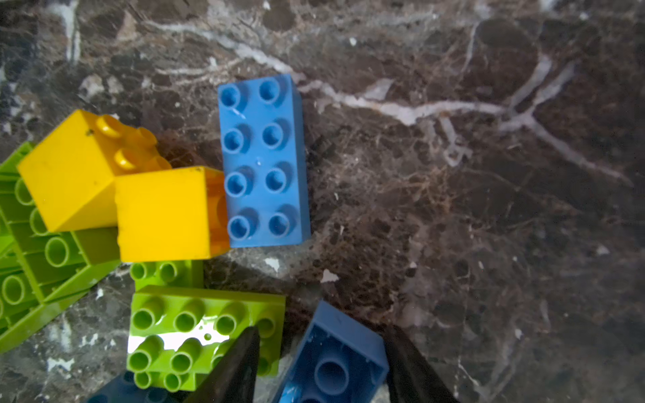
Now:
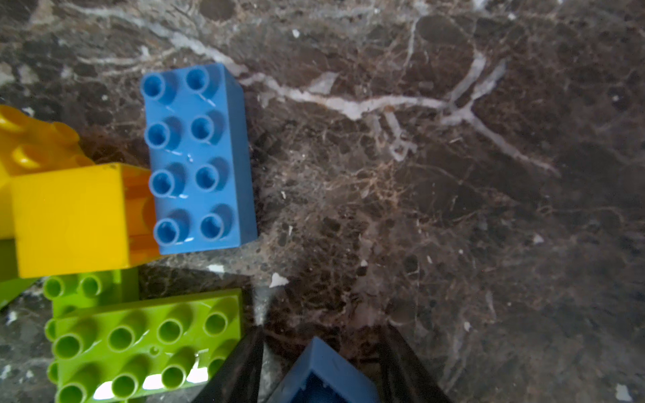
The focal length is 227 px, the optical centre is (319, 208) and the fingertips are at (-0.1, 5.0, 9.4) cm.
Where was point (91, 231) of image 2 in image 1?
[178, 224]
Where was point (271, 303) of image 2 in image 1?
[321, 297]
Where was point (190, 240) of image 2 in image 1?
[258, 236]
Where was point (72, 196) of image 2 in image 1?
[162, 194]
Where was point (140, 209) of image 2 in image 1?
[215, 207]
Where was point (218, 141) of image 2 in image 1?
[284, 147]
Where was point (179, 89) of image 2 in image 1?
[250, 99]
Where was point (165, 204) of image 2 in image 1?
[236, 203]
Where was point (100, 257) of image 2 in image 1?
[185, 247]
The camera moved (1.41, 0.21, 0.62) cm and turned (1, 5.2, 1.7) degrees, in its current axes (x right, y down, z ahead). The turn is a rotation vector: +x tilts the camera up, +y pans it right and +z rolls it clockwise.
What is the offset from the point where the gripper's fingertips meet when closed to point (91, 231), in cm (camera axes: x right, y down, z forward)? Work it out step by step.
Same point in image 1: (178, 224)
Lens distortion: small
With the camera's turn undone = (178, 224) rotated by (-1, -5.2, -1.7) degrees = (148, 234)
Disparity in x = 148 − 91 = 57 px
Pixels from centre = 148 − 319 = -171 px
Depth = (focal length × move right − pixels from centre × move ahead) ÷ disparity = (227 × 1.41 − (-171) × 0.62) ÷ 57 = (320.07 − (-106.02)) ÷ 57 = 426.09 ÷ 57 = 7.5 cm
Right of the camera = (x − centre x) × depth ÷ focal length = (91 − 319) × 7.5 ÷ 227 = -7.5 cm
Down from the camera = (y − centre y) × depth ÷ focal length = (231 − 208) × 7.5 ÷ 227 = 0.8 cm
Offset = (right, down, depth) − fingertips = (-7.5, 0.8, 7.5) − (-0.1, 5.0, 9.4) = (-7.4, -4.2, -1.9) cm
Between the fingers? no
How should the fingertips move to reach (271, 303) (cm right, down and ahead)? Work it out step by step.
Same point in image 1: (321, 297)
Lens distortion: small
With the camera's turn undone = (321, 297) rotated by (-1, -5.2, -1.7) degrees = (303, 302)
Disparity in x = 303 − 271 = 32 px
Pixels from centre = 303 − 319 = -16 px
Depth = (focal length × move right − pixels from centre × move ahead) ÷ disparity = (227 × 1.41 − (-16) × 0.62) ÷ 32 = (320.07 − (-9.92)) ÷ 32 = 329.99 ÷ 32 = 10.3 cm
Right of the camera ≈ -2.2 cm
Down from the camera ≈ 4.0 cm
Offset = (right, down, depth) − fingertips = (-2.2, 4.0, 10.3) − (-0.1, 5.0, 9.4) = (-2.1, -1.0, 0.9) cm
Between the fingers? maybe
